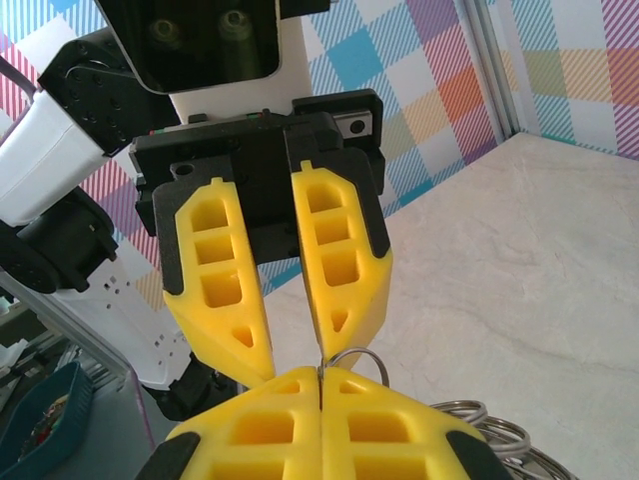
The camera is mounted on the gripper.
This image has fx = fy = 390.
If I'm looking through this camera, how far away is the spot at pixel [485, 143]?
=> around 89cm
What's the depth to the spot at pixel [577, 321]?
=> around 45cm
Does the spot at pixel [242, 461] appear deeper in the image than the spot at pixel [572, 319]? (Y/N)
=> N
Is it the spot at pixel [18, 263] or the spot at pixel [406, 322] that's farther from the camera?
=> the spot at pixel [406, 322]
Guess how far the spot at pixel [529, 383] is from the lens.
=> around 43cm
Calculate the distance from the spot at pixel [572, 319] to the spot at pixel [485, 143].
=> around 54cm
